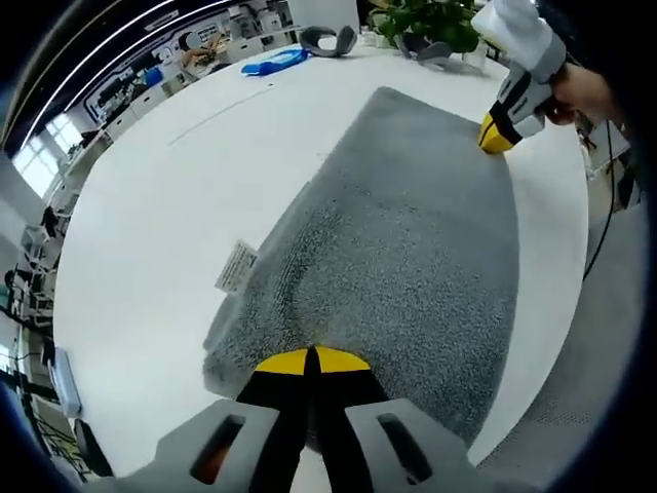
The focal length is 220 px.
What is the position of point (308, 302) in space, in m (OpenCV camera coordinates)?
(-0.007, 0.032, 0.128)

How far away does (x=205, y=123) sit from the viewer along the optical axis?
0.302 meters

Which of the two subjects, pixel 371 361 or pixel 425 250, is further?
pixel 425 250

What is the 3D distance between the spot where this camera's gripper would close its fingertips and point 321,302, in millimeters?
20

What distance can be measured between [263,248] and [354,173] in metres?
0.096

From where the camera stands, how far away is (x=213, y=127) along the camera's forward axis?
11.23 inches

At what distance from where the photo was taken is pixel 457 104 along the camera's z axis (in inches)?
9.77

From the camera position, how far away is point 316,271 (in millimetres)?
138

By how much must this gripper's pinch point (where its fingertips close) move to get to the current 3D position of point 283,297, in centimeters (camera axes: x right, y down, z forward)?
(-2.0, -2.1, 0.5)

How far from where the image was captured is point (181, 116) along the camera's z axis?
1.214ft

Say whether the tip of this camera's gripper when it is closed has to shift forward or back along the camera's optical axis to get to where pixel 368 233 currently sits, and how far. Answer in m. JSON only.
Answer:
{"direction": "forward", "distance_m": 0.021}

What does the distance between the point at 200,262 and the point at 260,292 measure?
0.071 metres

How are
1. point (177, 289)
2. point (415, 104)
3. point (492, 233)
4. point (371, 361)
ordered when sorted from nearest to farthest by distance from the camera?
point (371, 361), point (492, 233), point (177, 289), point (415, 104)

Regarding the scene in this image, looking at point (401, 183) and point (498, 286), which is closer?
point (498, 286)

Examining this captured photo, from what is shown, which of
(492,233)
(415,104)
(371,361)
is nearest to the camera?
(371,361)

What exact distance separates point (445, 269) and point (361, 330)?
0.067m

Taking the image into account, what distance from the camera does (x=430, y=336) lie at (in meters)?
0.105

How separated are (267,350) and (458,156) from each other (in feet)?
0.773

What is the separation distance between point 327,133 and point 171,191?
20.4 cm

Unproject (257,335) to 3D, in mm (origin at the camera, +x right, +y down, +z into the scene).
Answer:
(-37, 50, 118)

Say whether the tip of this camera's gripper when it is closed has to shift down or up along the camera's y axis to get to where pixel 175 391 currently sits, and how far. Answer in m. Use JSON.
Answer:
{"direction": "down", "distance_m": 0.061}

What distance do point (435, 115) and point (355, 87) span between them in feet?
0.489

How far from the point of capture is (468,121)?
0.210m

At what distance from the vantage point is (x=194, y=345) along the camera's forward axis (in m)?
0.132

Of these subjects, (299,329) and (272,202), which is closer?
(299,329)

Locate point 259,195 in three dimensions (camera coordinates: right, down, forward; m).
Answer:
(-0.055, -0.049, 0.188)

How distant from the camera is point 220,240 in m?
0.171
